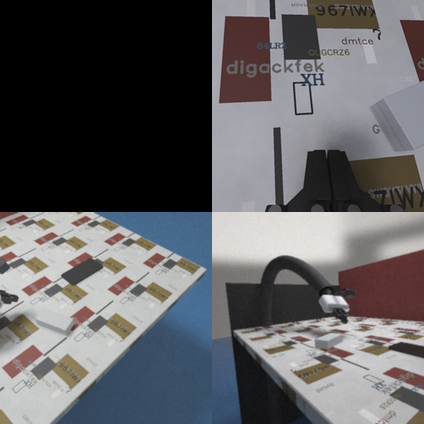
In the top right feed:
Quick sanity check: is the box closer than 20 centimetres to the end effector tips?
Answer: Yes
